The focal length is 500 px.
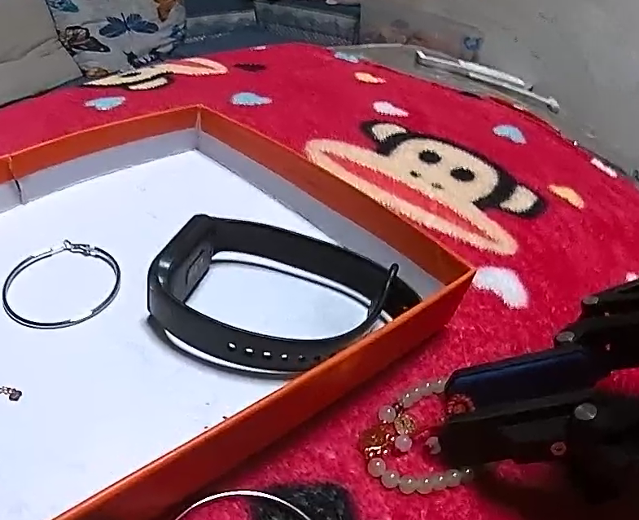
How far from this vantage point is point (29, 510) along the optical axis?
0.107 metres

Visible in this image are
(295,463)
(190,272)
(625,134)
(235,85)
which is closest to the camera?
(295,463)

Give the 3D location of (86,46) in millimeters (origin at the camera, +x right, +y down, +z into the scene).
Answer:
(-753, -807, 1520)

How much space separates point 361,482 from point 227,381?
0.178 ft

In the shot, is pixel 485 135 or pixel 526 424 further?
pixel 485 135

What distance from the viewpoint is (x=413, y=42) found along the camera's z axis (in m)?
1.790

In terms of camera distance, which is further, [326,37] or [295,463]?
[326,37]

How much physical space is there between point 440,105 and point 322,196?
27.9cm

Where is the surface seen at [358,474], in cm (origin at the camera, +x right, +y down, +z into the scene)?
(1.3, 6.4, 14.2)

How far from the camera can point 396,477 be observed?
0.143m

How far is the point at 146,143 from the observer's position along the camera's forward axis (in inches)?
10.56

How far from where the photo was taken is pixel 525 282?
0.821ft

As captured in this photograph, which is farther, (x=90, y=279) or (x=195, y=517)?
(x=90, y=279)

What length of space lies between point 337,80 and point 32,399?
412 mm

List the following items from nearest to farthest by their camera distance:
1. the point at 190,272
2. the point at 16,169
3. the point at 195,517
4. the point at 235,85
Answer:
the point at 195,517 → the point at 190,272 → the point at 16,169 → the point at 235,85

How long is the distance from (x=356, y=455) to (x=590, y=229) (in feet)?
0.867

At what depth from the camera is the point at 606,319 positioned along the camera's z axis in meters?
0.161

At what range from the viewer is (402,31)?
1808 mm

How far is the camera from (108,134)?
0.249 m

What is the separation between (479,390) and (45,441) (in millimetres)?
146

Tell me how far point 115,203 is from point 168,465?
0.168 metres

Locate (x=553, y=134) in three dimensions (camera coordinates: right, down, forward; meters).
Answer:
(0.240, -0.142, 0.470)

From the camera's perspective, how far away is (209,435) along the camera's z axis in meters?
0.108
